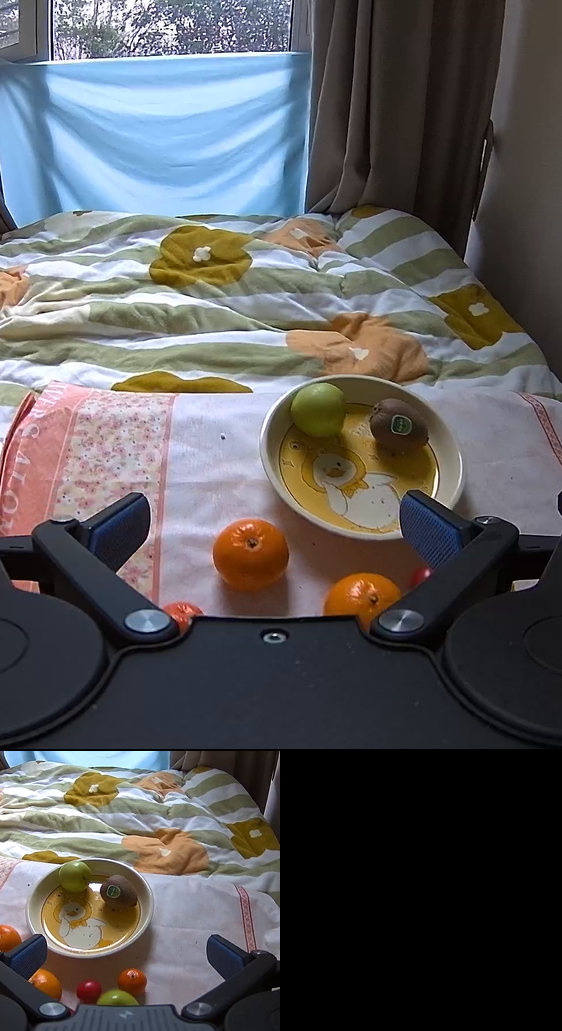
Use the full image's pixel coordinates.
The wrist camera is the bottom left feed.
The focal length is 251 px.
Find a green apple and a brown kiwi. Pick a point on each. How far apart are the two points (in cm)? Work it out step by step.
Green apple: at (74, 876), depth: about 40.1 cm
Brown kiwi: at (118, 892), depth: about 38.0 cm
Offset in the image plane: about 7.6 cm
Depth offset = 40.1 - 38.0 = 2.1 cm
Total distance = sqrt(offset in the image plane^2 + depth offset^2) = sqrt(7.6^2 + 2.1^2) = 7.9 cm
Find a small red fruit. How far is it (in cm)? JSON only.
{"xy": [89, 991], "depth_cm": 28.8}
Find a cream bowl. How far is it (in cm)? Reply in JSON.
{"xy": [148, 906], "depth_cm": 37.9}
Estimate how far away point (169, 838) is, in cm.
84.7
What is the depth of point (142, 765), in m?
1.47
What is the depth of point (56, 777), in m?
1.16
